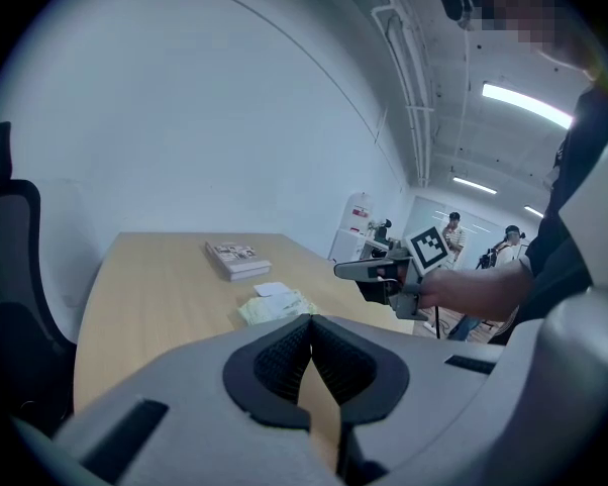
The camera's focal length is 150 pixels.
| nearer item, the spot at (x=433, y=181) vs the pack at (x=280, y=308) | The pack at (x=280, y=308) |
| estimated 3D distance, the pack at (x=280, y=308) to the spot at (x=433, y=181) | 5.79 m |
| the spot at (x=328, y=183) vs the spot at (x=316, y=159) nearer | The spot at (x=316, y=159) |
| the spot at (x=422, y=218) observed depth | 4.08 m |
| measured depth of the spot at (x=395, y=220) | 3.88 m |
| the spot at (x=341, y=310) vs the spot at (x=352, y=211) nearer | The spot at (x=341, y=310) |
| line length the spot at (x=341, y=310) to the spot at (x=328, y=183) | 1.21 m |
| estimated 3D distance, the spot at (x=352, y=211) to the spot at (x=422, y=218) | 4.00 m |
